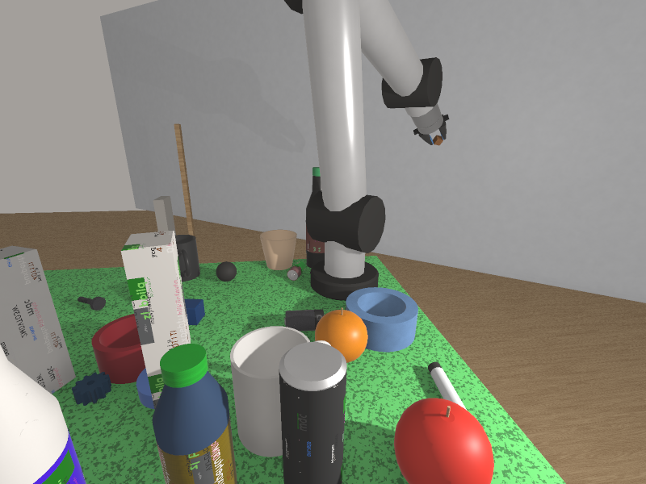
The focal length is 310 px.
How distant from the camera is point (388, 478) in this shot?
0.951 ft

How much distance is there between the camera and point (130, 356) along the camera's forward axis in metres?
0.387

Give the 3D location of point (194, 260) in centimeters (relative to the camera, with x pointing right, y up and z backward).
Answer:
(-27.7, -4.1, -67.5)

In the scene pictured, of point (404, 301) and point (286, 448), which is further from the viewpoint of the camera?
point (404, 301)

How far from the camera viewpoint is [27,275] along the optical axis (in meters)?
0.342

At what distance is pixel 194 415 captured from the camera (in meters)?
0.215

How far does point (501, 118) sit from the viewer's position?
2312 mm

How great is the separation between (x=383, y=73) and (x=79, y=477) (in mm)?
747

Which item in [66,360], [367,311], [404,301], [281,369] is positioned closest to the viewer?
[281,369]

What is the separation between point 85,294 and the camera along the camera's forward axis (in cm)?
61.4

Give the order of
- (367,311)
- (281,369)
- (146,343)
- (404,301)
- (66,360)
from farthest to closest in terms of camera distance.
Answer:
(367,311) → (404,301) → (66,360) → (146,343) → (281,369)

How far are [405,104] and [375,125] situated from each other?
209.2cm

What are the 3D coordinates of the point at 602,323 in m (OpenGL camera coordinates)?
(1.760, -0.511, -1.974)

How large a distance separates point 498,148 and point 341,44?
2362mm

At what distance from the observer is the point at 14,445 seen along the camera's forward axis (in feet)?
0.545

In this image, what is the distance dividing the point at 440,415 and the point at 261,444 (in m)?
0.171

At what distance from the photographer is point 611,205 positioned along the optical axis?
2155 mm

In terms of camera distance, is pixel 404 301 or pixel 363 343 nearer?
pixel 363 343

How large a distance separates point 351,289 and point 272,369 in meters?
0.254

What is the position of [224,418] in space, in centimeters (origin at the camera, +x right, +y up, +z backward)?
(-7.3, -13.1, -23.3)

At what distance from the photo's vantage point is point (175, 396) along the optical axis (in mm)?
214

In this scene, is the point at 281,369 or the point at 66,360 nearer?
the point at 281,369

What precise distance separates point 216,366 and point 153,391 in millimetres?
135
